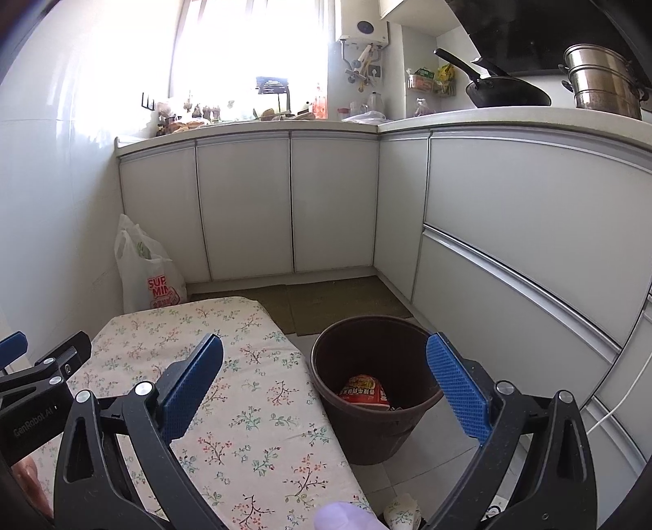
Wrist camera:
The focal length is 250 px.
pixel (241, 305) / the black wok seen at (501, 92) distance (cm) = 102.3
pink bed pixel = Not in frame.
